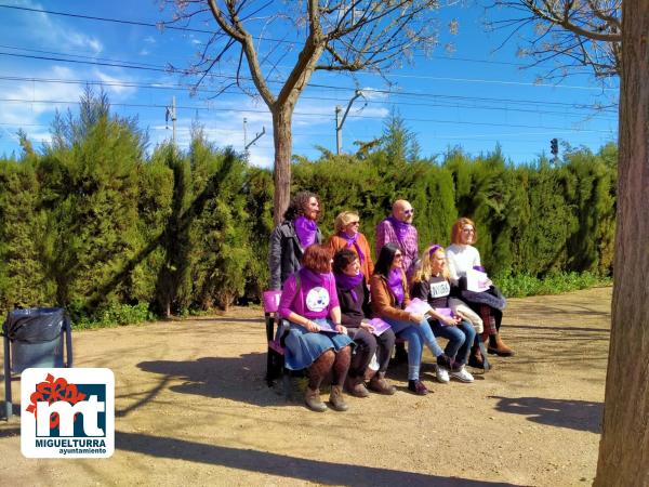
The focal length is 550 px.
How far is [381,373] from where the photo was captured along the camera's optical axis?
16.8 feet

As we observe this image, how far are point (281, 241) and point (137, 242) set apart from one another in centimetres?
388

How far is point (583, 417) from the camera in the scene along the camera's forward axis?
4461 mm

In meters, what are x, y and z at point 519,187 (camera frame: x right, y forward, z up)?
(4.19, 11.90, 1.20)

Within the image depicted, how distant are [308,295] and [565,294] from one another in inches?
347

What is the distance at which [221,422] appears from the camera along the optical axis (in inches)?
169

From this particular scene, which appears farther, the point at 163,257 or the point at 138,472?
the point at 163,257

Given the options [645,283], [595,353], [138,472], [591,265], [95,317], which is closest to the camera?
[645,283]

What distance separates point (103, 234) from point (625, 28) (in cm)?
731

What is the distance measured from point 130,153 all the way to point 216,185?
4.63ft

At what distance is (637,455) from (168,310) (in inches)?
292

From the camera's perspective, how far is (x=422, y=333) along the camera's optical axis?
5195mm

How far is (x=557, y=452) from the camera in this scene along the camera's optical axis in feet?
12.4

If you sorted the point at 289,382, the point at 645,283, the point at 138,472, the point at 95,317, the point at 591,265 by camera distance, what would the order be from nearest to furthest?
1. the point at 645,283
2. the point at 138,472
3. the point at 289,382
4. the point at 95,317
5. the point at 591,265

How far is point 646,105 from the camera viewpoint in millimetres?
2434

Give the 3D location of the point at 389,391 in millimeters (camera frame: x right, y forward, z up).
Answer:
(594, 5027, -1340)

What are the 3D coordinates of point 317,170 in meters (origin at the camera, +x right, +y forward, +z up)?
(-0.12, 9.76, 1.29)

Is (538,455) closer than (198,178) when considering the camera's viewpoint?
Yes

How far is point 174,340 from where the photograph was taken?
7.18m

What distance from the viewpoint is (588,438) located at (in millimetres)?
4008

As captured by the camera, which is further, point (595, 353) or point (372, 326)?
point (595, 353)

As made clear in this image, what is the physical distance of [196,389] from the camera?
16.8 feet

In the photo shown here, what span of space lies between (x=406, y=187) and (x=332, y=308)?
20.1 feet
